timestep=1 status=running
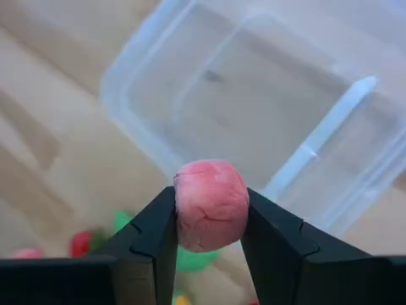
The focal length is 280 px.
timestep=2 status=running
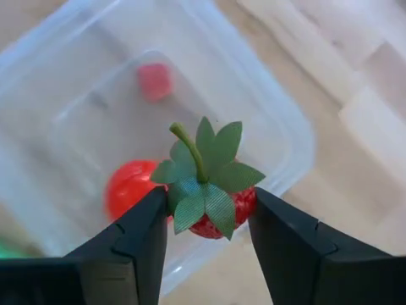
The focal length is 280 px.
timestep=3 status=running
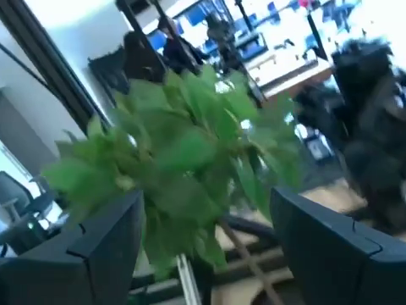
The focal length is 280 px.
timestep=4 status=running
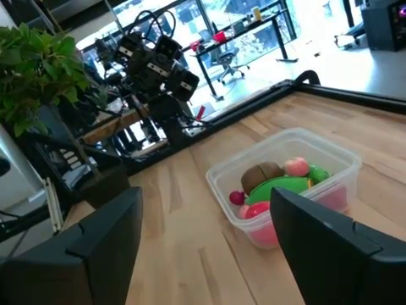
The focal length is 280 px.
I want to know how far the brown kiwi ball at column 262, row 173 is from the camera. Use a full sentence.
The picture puts the brown kiwi ball at column 262, row 173 at a depth of 42.2 cm.
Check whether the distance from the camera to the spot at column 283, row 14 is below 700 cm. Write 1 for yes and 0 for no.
1
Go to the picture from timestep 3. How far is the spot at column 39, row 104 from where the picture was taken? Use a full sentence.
The distance between the lens and the spot at column 39, row 104 is 343.4 cm.
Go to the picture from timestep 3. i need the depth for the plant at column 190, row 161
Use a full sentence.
The plant at column 190, row 161 lies at roughly 21.6 cm from the camera.
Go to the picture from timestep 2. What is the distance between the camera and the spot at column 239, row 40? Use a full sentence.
The camera is separated from the spot at column 239, row 40 by 24.3 cm.
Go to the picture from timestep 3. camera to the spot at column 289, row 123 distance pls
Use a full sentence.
The estimated depth of the spot at column 289, row 123 from the camera is 24.1 cm.
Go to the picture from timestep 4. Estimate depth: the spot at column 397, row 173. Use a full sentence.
The z-distance from the camera to the spot at column 397, row 173 is 37.3 cm.
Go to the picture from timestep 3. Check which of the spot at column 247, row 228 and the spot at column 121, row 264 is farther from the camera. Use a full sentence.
From the camera's viewpoint, the farther of the spot at column 247, row 228 and the spot at column 121, row 264 is the spot at column 247, row 228.
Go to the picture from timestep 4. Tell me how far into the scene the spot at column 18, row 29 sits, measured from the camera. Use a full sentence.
Seen from the camera, the spot at column 18, row 29 lies at a depth of 46.5 cm.
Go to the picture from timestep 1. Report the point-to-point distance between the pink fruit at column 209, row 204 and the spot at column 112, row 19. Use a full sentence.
A string stretched from the pink fruit at column 209, row 204 to the spot at column 112, row 19 would measure 23.7 cm.
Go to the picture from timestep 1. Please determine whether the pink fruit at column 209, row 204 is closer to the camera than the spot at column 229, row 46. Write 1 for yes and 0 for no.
1
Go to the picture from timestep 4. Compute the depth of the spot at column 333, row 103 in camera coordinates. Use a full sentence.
The distance between the lens and the spot at column 333, row 103 is 62.3 cm.
